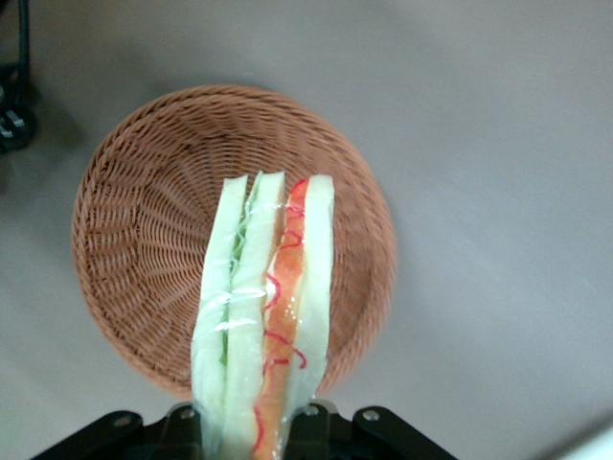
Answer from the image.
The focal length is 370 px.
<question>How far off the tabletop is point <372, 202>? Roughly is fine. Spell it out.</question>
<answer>Thirty-nine millimetres.</answer>
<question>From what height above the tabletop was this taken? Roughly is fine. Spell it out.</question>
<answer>Three hundred forty-three millimetres.</answer>
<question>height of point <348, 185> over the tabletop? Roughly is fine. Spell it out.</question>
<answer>Twenty-nine millimetres.</answer>
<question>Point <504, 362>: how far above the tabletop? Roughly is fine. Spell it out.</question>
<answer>Zero millimetres.</answer>
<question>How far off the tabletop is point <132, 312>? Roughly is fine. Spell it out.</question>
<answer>Thirty-three millimetres.</answer>
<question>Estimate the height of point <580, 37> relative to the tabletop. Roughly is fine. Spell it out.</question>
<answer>Zero millimetres.</answer>
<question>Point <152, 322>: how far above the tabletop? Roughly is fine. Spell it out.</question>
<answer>Twenty-six millimetres.</answer>
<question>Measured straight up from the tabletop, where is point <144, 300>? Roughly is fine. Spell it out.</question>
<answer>Twenty-two millimetres.</answer>
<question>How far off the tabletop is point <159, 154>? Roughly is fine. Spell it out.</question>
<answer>Twenty-six millimetres.</answer>
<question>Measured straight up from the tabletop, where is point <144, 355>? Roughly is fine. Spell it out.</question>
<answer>Forty-three millimetres.</answer>
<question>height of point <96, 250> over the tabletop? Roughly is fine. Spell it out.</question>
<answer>Forty-five millimetres.</answer>
